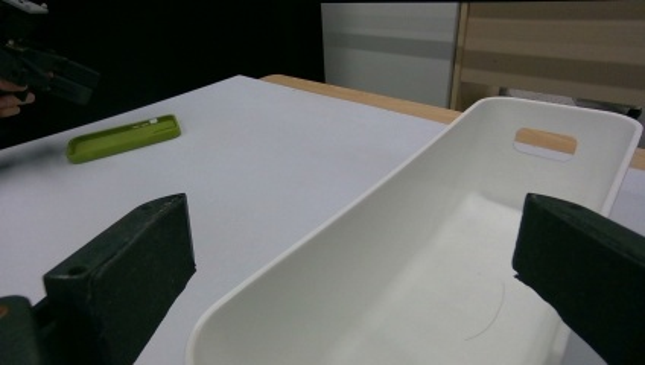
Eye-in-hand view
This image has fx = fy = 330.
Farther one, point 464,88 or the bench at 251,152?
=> Point 464,88.
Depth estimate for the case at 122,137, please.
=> About 47.9 cm.
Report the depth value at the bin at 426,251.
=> About 25.3 cm.
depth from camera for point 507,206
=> About 28.8 cm.
